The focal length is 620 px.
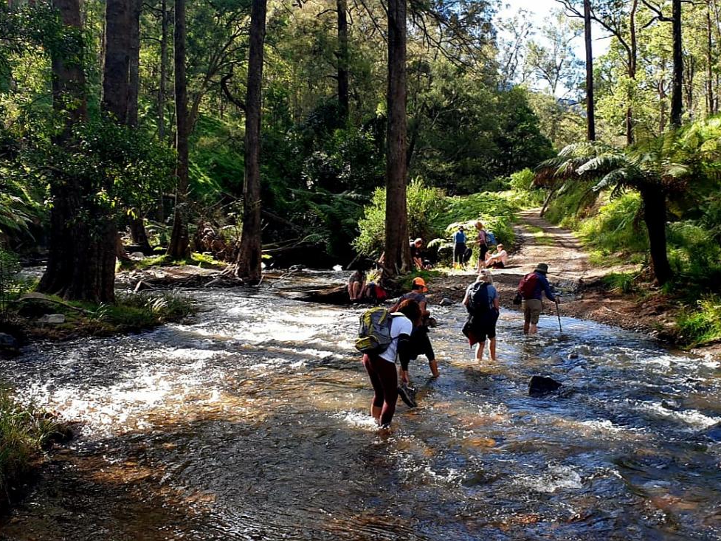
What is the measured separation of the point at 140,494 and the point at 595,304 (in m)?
11.2

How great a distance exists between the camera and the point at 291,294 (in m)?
17.7

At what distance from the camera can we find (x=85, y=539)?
4.68 m

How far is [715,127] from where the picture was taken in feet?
74.1

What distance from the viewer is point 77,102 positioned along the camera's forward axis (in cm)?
853

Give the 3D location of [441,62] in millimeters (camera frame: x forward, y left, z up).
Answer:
(37583, -4868, 12503)

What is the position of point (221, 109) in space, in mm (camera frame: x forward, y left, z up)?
(52161, 11705, 13492)

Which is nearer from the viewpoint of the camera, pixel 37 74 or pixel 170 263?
pixel 37 74

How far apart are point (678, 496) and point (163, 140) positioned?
331 inches

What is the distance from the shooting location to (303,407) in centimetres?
792

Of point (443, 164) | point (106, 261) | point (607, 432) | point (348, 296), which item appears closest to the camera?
point (607, 432)

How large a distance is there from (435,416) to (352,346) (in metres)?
3.95

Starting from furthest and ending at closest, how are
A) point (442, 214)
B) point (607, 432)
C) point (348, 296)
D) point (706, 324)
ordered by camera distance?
1. point (442, 214)
2. point (348, 296)
3. point (706, 324)
4. point (607, 432)

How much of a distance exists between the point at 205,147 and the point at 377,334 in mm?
33301

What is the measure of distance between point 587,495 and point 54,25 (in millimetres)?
8454

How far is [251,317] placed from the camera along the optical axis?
14087 millimetres

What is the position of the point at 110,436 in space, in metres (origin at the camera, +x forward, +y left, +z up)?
(6.79, 2.74, -1.82)

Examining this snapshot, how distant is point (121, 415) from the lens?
7478 millimetres

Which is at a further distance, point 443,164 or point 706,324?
point 443,164

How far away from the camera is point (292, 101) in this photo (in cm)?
4945

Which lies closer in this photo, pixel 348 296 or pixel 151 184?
pixel 151 184

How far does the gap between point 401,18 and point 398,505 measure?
1553 cm

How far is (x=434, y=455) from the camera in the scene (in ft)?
20.8
